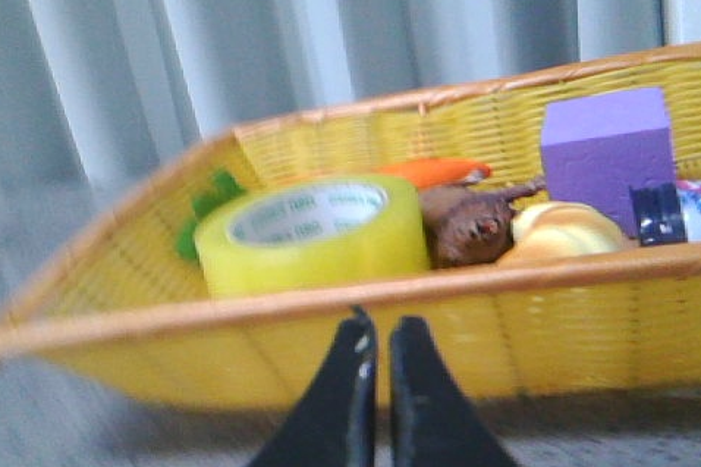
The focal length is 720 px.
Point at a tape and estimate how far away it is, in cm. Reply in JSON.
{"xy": [255, 253], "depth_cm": 32.1}
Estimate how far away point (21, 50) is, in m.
0.74
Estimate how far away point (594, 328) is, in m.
0.24
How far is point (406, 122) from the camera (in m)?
0.50
